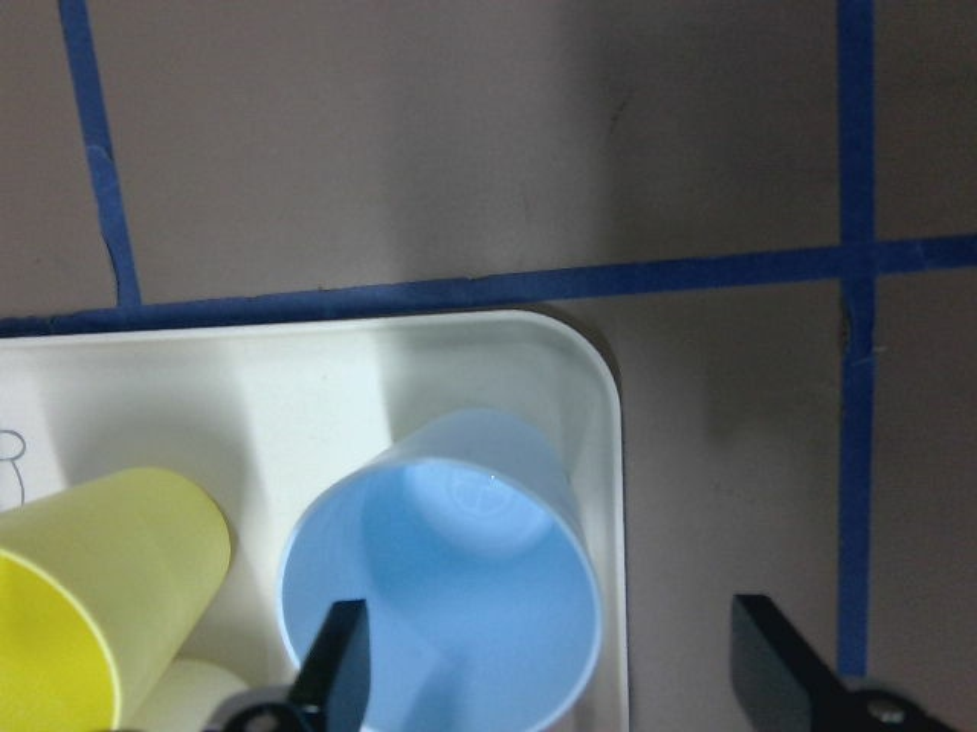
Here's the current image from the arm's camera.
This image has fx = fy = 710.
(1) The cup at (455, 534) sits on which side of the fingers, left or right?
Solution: Left
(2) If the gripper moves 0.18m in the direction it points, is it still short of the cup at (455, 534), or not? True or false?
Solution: False
